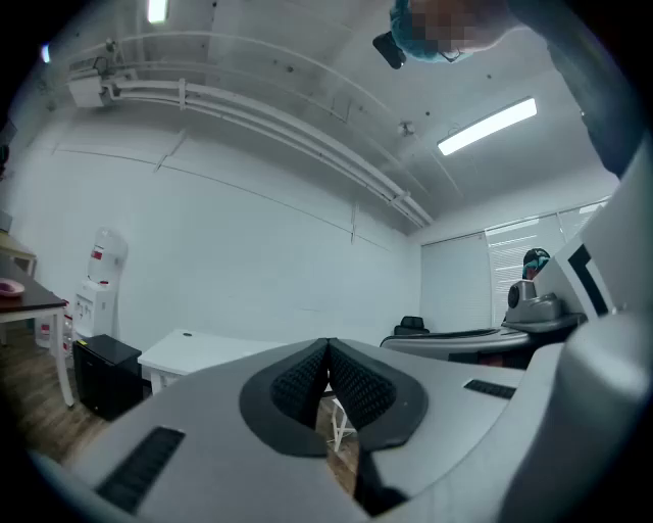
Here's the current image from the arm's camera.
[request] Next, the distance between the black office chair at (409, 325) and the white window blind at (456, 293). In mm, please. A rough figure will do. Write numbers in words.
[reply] eight hundred fifty-eight millimetres
